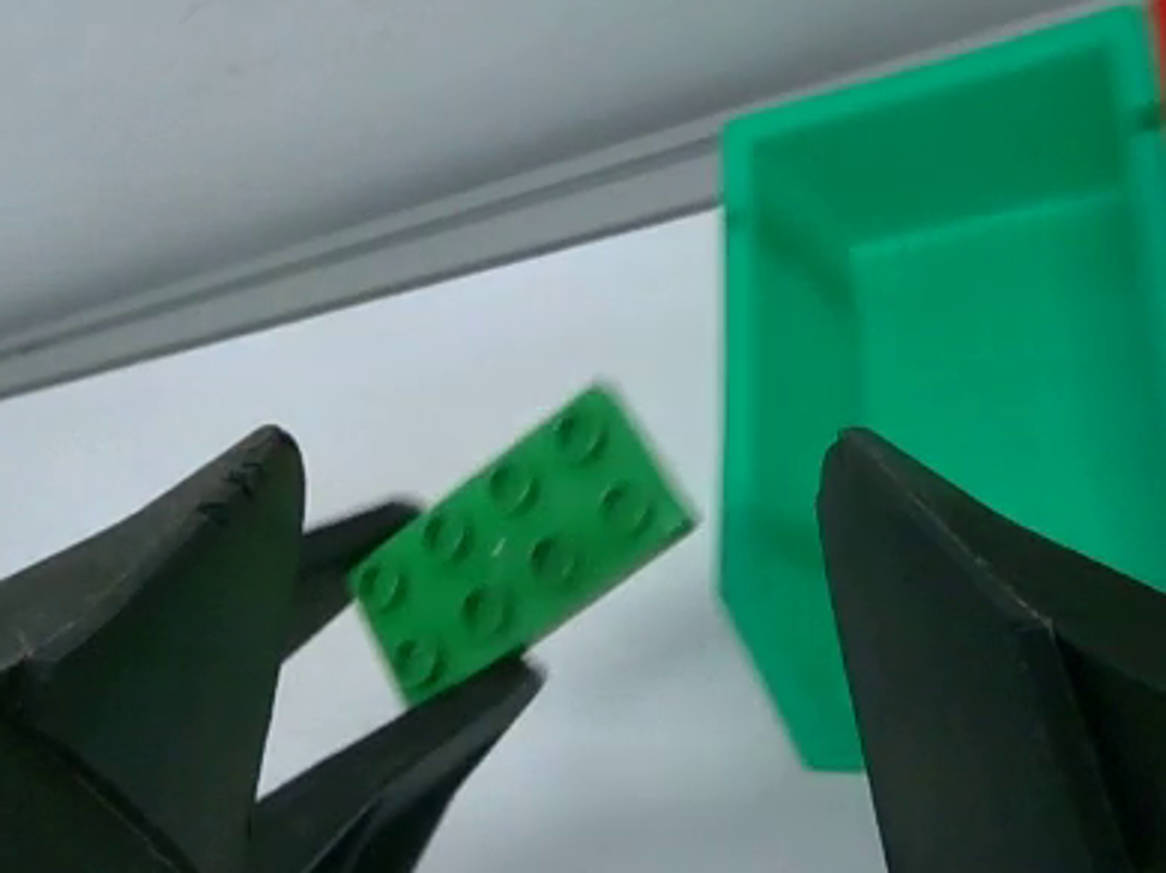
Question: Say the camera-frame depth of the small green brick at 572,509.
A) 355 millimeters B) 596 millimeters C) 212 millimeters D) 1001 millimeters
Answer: C) 212 millimeters

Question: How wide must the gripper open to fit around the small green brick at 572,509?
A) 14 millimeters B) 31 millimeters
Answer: B) 31 millimeters

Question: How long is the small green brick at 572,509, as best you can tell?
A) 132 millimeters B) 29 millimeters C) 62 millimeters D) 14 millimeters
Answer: C) 62 millimeters

